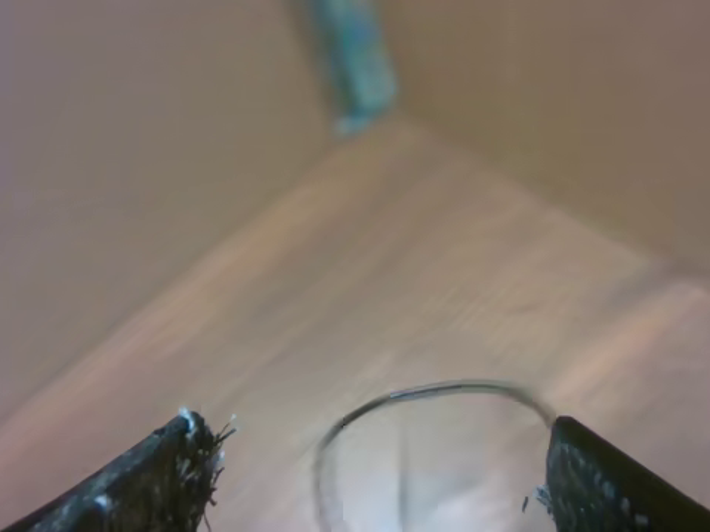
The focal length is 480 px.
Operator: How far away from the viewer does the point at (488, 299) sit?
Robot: 43.9 cm.
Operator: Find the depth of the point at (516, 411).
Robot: 37.9 cm.
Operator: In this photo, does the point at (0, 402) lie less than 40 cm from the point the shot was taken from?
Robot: No.
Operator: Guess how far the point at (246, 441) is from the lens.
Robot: 43.1 cm.
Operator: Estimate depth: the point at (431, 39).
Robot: 46.3 cm.
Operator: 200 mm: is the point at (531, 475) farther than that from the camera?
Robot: Yes.
